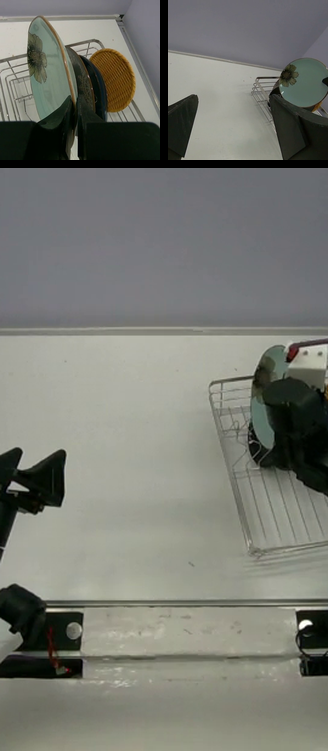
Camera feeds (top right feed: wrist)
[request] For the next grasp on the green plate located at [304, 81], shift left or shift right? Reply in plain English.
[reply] Right!
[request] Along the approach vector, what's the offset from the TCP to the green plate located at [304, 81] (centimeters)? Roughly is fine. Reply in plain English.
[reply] 23 cm.
